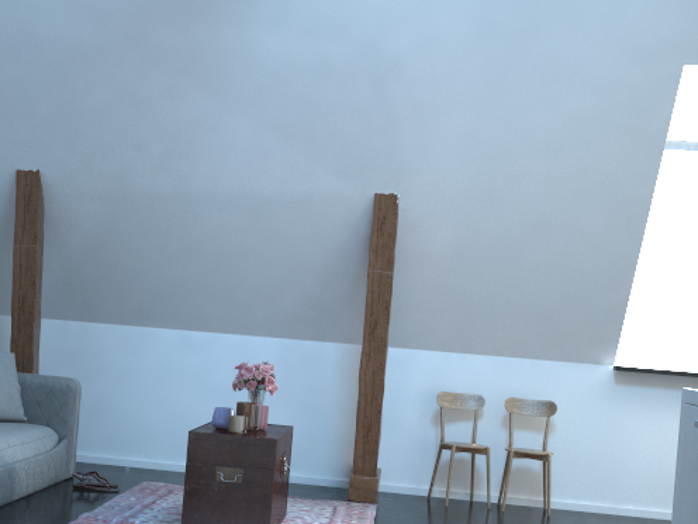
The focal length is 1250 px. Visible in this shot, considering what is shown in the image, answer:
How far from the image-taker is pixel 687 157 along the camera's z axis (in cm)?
1423

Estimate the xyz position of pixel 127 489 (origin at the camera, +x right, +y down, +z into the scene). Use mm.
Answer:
(-1294, 1329, 7166)

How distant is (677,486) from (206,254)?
437cm

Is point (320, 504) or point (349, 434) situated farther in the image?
point (349, 434)

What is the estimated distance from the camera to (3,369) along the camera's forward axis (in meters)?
7.10

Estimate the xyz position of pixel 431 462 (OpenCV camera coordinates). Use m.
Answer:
(0.54, 1.32, 8.21)

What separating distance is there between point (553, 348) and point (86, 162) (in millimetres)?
3193

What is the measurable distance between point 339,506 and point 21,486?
73.7 inches

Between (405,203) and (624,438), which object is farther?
(624,438)

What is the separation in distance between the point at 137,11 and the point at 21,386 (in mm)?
2301

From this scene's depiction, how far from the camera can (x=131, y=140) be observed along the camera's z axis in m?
7.45

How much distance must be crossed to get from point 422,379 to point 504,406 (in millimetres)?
552

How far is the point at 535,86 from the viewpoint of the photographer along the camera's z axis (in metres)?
7.04

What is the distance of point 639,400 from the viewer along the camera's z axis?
322 inches

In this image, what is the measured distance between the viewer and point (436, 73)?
7041 millimetres

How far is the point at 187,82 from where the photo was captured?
23.6 feet

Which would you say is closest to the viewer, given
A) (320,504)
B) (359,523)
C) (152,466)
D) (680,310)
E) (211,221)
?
(359,523)

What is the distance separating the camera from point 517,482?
8180 mm

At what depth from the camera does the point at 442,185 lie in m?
7.47

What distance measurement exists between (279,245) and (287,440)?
173cm

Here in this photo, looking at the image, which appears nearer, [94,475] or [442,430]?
[94,475]

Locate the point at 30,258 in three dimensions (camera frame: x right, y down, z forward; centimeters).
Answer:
(-200, -3, 769)

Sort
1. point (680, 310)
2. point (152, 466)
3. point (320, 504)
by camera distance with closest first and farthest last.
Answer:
point (320, 504) < point (152, 466) < point (680, 310)
